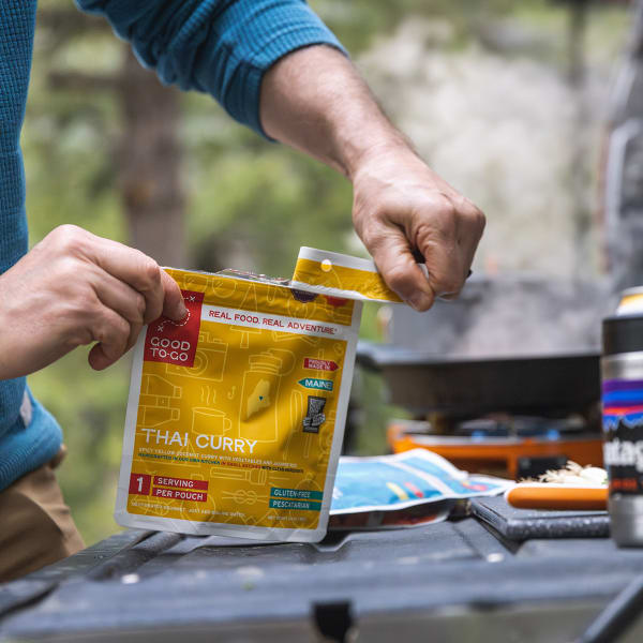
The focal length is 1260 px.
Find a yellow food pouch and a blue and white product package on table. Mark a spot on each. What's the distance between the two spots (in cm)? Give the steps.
Yellow food pouch: pixel (241, 405), depth ≈ 93.4 cm
Blue and white product package on table: pixel (405, 483), depth ≈ 104.0 cm
Difference in the image plane ≈ 14.7 cm
Depth difference = 104.0 - 93.4 = 10.6 cm
Total distance = √(difference in the image plane² + depth difference²) = √(14.7² + 10.6²) = 18.1 cm
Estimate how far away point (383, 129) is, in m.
1.14
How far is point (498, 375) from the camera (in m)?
1.44
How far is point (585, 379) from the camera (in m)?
1.45
